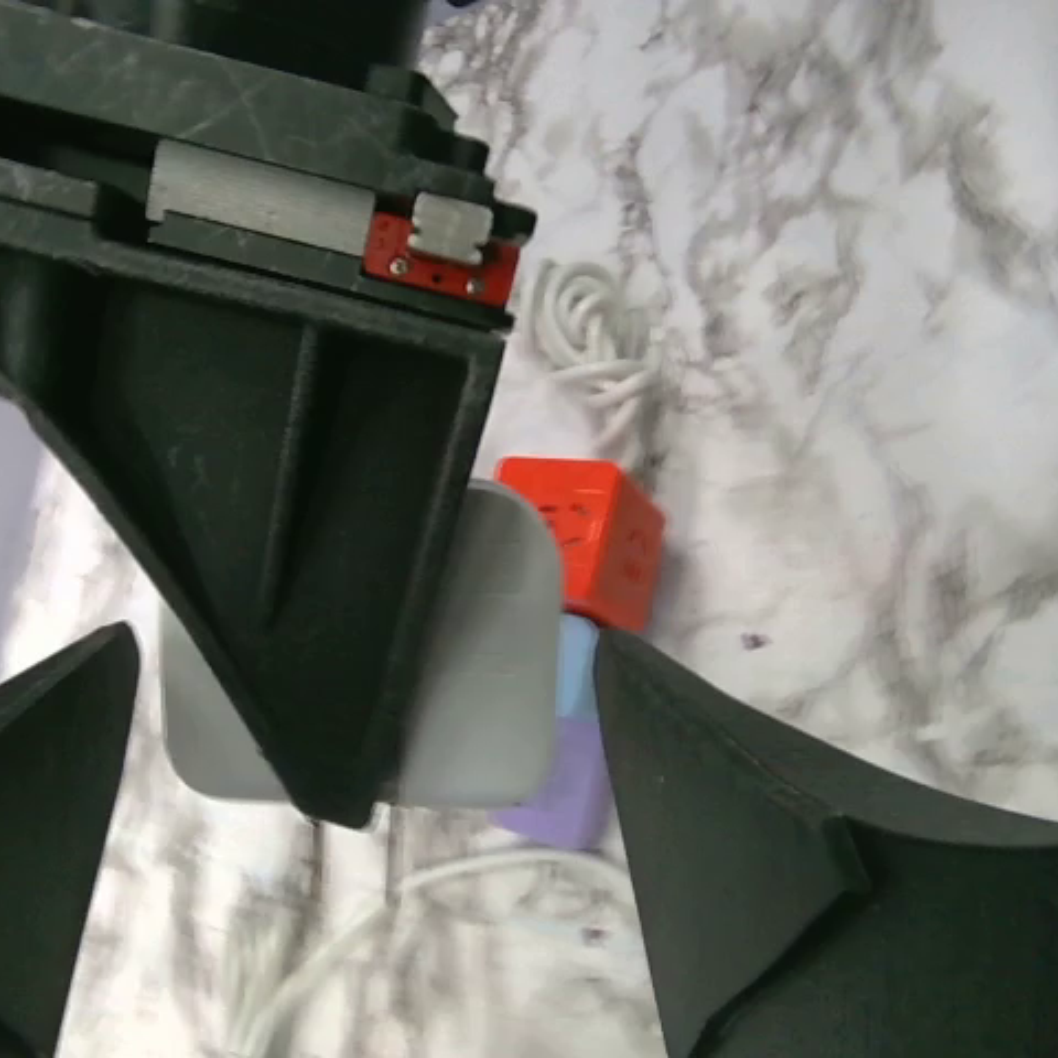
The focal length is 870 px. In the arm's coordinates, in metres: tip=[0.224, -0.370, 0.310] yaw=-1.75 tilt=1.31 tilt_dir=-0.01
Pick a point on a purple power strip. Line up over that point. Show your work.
Purple power strip: pixel (565, 816)
Where the gripper would land: (364, 648)
Gap right in the image: about -0.074 m (measured parallel to the ground, though from here the point appears right of the landing spot)
Gap up in the image: about -0.008 m
Image right, in the arm's axes = (cos(yaw), sin(yaw)) = (cos(-1.75), sin(-1.75)) = (-0.178, -0.984)
Image up, in the arm's axes = (-sin(yaw), cos(yaw)) = (0.984, -0.178)
Move = gap right * image right + gap up * image up = -0.074 * (-0.178, -0.984) + (-0.008) * (0.984, -0.178) = (0.005, 0.074) m
New position = tip + move = (0.224, -0.370) + (0.005, 0.074) = (0.229, -0.296) m
Length of the move = sqrt(0.005^2 + 0.074^2) = 0.074 m
Already lined up (within 0.02 m)? 0.074 >= 0.02, so no
